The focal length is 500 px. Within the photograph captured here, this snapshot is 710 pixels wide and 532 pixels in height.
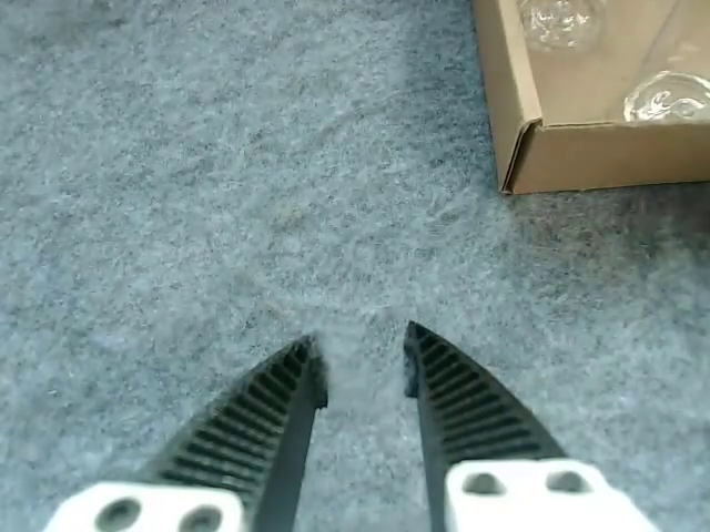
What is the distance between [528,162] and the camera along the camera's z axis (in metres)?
0.156

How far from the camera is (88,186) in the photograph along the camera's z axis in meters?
0.198

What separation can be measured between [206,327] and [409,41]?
0.462ft

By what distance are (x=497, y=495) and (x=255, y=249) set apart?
0.126 m

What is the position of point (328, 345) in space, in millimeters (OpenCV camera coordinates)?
(-8, 27, 164)

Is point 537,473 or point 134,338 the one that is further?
point 134,338

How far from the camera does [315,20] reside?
21.9 centimetres

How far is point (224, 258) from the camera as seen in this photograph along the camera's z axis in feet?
0.590

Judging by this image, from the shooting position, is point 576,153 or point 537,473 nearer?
point 537,473

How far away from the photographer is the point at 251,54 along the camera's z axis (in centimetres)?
21.5

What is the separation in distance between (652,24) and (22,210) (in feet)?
0.852

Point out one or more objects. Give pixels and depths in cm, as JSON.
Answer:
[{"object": "grey worktop", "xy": [166, 166], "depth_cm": 19.7}, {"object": "cardboard box", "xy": [599, 155], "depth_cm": 15.3}]

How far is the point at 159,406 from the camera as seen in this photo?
16.3cm

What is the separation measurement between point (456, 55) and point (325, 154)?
2.69 inches

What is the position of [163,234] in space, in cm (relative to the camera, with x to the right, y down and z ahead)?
(-7.0, -1.1, 18.6)

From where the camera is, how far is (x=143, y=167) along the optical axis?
0.198m

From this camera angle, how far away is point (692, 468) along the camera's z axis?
0.463 feet

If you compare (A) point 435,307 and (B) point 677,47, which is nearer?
(A) point 435,307
